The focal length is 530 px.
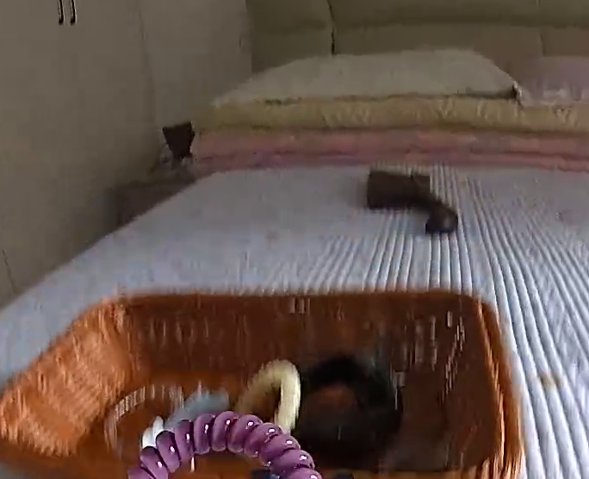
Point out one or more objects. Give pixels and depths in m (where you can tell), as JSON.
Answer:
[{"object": "cream coil band", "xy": [275, 385]}, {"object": "wicker basket", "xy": [487, 432], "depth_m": 0.213}]

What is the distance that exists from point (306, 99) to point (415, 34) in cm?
59.9

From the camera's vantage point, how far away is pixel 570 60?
1.15 metres

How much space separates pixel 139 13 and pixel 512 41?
4.544ft

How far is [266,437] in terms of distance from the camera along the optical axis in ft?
0.41

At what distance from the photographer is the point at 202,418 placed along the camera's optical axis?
12.9cm

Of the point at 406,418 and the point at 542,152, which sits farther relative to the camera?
the point at 542,152

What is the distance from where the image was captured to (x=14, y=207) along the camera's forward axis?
1.39 metres

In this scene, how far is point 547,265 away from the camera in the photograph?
53.1 centimetres

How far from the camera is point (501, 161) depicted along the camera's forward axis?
1051 millimetres

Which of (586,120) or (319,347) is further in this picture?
(586,120)

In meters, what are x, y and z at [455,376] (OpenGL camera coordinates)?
(0.099, -0.081, -0.305)

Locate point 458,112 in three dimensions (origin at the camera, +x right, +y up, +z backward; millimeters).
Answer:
(344, 283, -1083)

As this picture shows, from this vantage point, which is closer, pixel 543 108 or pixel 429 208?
pixel 429 208

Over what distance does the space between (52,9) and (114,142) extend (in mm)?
560

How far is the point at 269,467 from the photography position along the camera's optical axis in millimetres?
119

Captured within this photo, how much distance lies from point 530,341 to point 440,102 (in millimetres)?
815

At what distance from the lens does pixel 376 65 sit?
1232mm
